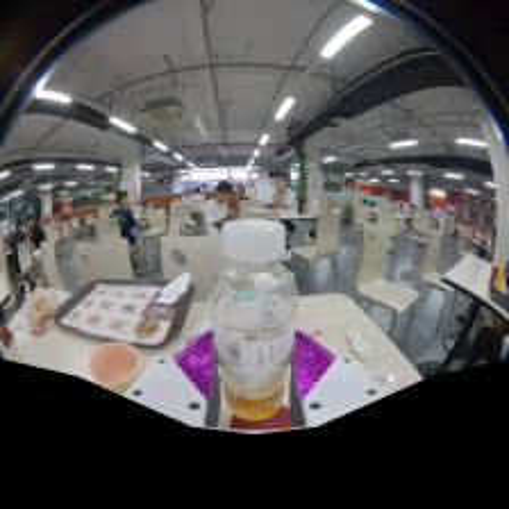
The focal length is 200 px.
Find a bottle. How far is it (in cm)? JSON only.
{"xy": [253, 303], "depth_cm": 9.6}
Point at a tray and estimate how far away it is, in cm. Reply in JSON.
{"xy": [182, 305], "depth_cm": 43.1}
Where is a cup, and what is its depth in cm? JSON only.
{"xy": [114, 366], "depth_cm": 20.0}
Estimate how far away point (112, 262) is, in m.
0.700
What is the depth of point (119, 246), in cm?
70.4
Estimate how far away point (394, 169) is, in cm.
615.6
